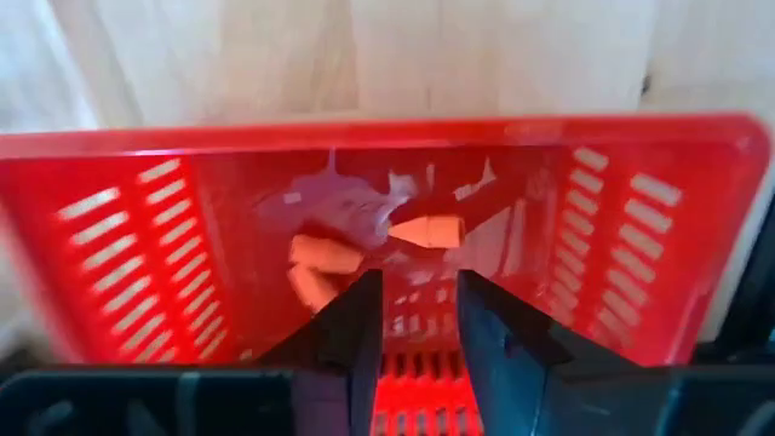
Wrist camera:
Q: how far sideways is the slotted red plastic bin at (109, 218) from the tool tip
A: 9 centimeters left.
